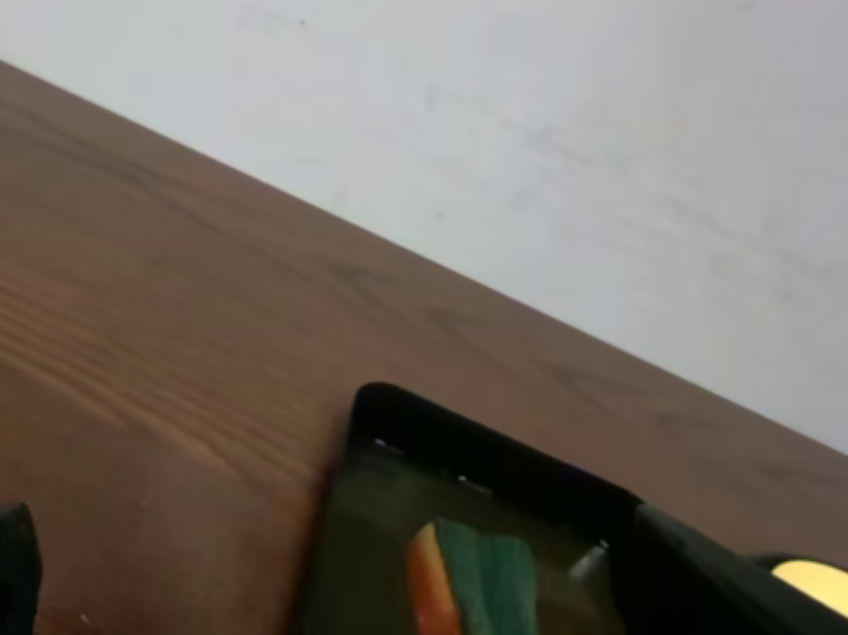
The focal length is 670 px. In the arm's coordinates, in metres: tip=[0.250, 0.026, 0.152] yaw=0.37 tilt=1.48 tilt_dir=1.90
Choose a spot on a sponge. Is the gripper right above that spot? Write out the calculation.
Sponge: at (487, 591)
Spot straight below the gripper: below the image
Offset right in the image ≈ 0.129 m
Offset up in the image ≈ 0.111 m
Image right, in the arm's axes = (cos(yaw), sin(yaw)) = (cos(0.37), sin(0.37)) = (0.932, 0.362)
Image up, in the arm's axes = (-sin(yaw), cos(yaw)) = (-0.362, 0.932)
Move = offset right * image right + offset up * image up = 0.129 * (0.932, 0.362) + 0.111 * (-0.362, 0.932) = (0.080, 0.150) m
New position = tip + move = (0.250, 0.026) + (0.080, 0.150) = (0.330, 0.176) m
Length of the move = sqrt(0.080^2 + 0.150^2) = 0.170 m
Lined up (within 0.02 m)? 0.170 >= 0.02, so no
